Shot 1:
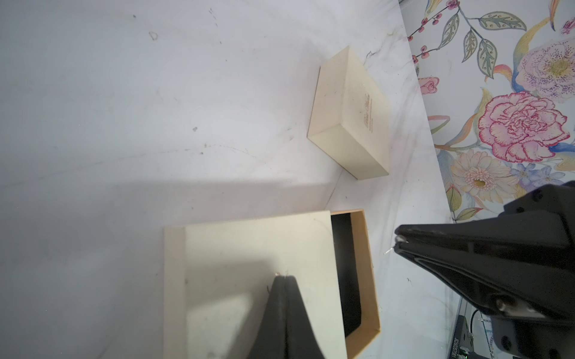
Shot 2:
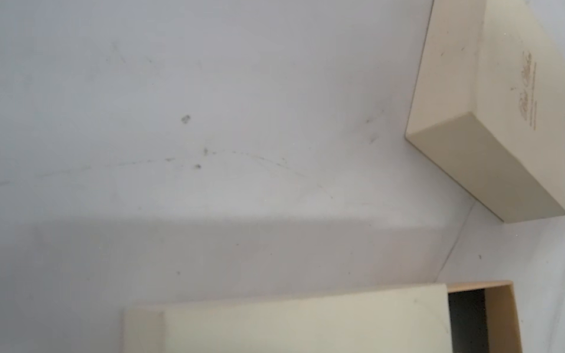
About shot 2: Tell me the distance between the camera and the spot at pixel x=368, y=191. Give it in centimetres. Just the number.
16.1

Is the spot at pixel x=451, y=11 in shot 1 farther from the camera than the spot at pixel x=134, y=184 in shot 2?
Yes

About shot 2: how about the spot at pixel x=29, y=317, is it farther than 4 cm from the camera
Yes

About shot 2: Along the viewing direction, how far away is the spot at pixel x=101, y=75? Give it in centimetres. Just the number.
12.0

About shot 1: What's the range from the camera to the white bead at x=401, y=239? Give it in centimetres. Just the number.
15.0

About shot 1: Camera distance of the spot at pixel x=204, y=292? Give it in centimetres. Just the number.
7.1

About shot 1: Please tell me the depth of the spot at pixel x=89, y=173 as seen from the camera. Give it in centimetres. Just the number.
8.5

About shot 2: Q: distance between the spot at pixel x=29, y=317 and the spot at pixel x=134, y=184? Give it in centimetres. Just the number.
3.8

